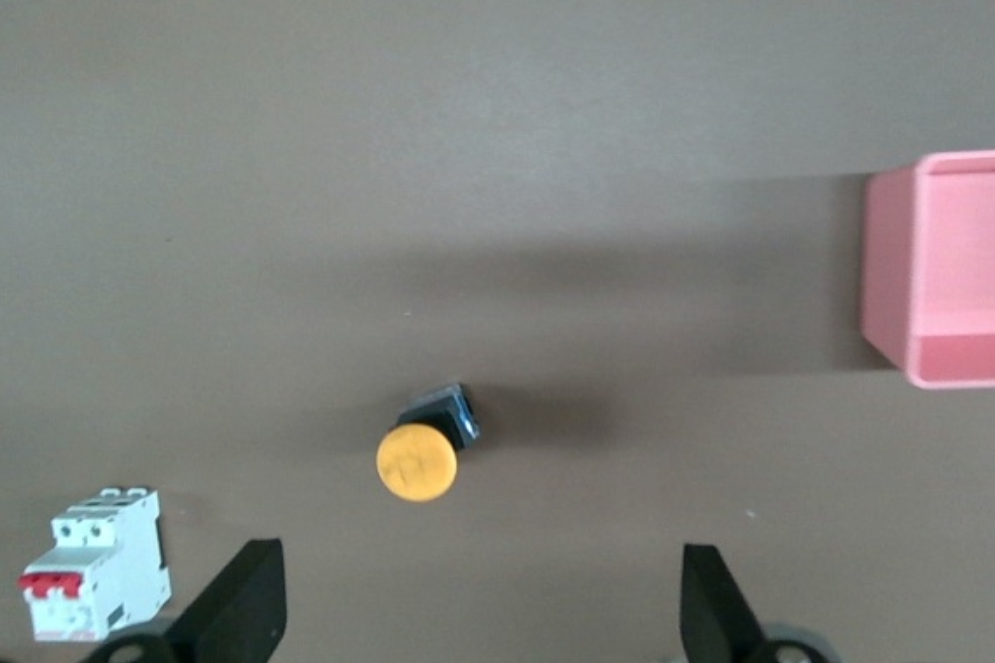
Is the gripper going to be short of the yellow cap even after moving 0.07 m in the direction it points?
Answer: Yep.
What is the remaining forward travel for the fingers to reach the pink bin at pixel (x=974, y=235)? Give it in m. Reply in plain English.
Answer: About 0.216 m.
left or right for the pink bin
Reply in plain English.
Answer: Right, I think.
Does reaching the yellow cap mean moving the hand left or right? Reply in plain English.
Answer: Looks like left.
